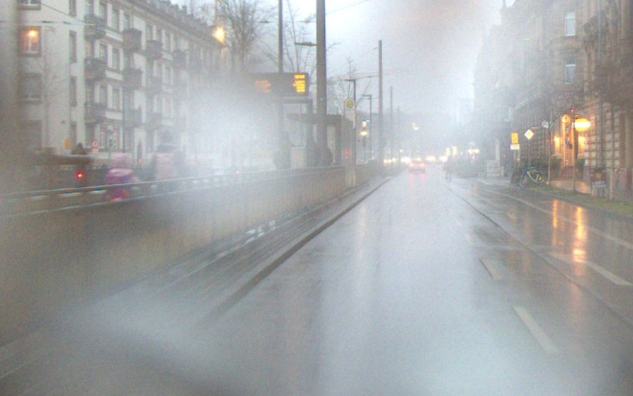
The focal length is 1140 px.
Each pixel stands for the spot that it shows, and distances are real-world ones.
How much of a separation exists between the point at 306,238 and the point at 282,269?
182 inches

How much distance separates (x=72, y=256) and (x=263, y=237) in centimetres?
1006

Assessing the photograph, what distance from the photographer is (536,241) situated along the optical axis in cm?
7025

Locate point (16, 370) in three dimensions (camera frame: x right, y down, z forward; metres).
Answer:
(-1.75, 0.95, 6.92)

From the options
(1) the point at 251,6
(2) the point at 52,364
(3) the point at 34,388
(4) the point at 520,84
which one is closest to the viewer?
(3) the point at 34,388

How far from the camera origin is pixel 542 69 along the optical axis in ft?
229

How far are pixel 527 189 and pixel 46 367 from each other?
6456cm

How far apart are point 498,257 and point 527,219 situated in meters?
3.09

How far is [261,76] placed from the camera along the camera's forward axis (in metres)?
30.2

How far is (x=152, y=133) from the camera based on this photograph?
52.6ft

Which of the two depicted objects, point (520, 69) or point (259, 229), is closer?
point (259, 229)

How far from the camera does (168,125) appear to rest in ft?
52.6

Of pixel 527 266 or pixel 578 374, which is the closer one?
pixel 578 374

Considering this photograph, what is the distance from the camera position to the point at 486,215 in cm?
7083

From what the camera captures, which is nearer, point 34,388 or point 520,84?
point 34,388

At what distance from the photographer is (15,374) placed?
6.87 metres

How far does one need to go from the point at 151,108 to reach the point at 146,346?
7604 millimetres

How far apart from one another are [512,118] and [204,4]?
52.3m

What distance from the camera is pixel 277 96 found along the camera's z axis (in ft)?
99.7

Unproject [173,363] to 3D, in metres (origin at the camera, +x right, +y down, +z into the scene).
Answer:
(-1.04, 1.15, 8.57)

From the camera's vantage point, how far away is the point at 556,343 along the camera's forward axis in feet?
32.0

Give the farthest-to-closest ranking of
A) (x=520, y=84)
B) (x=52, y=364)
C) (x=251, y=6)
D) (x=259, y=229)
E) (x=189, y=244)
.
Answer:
1. (x=520, y=84)
2. (x=251, y=6)
3. (x=259, y=229)
4. (x=189, y=244)
5. (x=52, y=364)

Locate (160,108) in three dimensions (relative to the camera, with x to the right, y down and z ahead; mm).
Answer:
(-2146, -1181, 16007)
